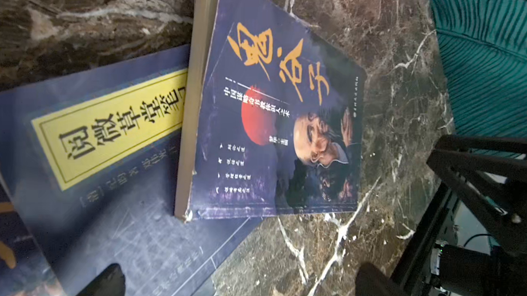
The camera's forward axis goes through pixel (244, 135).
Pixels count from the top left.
Query: Give the coordinates of the portrait book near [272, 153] relative to where the fingertips meet when the gripper is closed, in centimetres, camera axes x right, y down, z forward.
Result: (2.6, -3.5, 9.4)
Query: x, y, z in centimetres of the yellow label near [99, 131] relative to the camera (x right, y down, z forward)?
Result: (-6.4, 0.0, 12.0)
